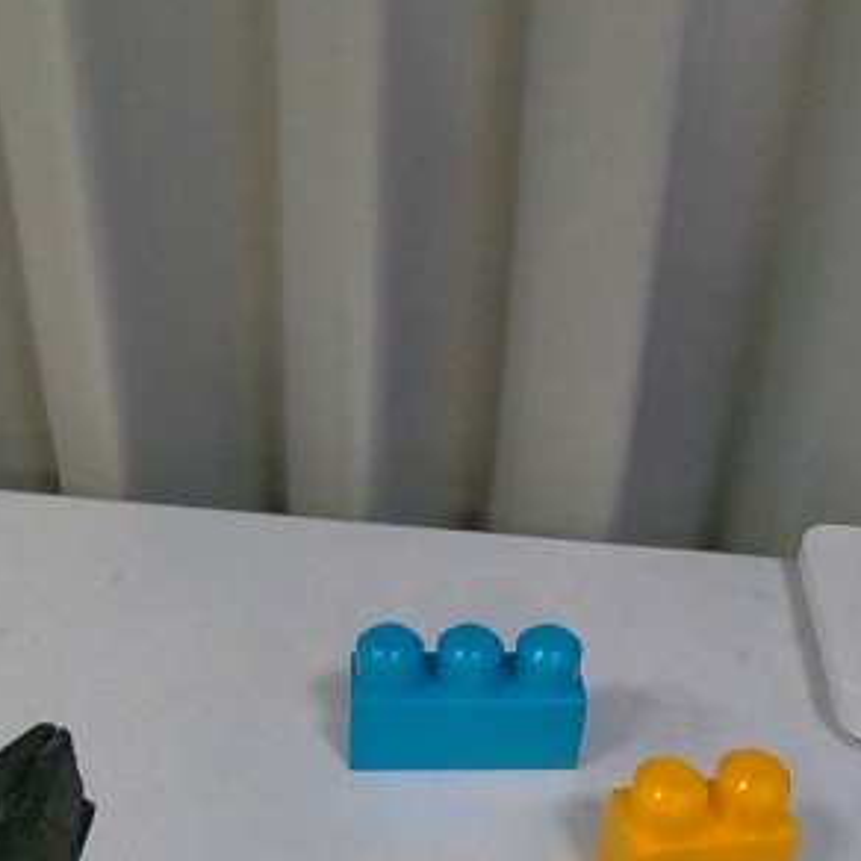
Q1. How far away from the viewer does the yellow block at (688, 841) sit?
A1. 42.1 cm

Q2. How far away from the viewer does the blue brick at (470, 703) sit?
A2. 47.9 cm

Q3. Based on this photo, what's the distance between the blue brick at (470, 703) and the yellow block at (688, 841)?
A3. 10.5 cm

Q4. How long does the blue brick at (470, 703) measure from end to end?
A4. 9.5 cm

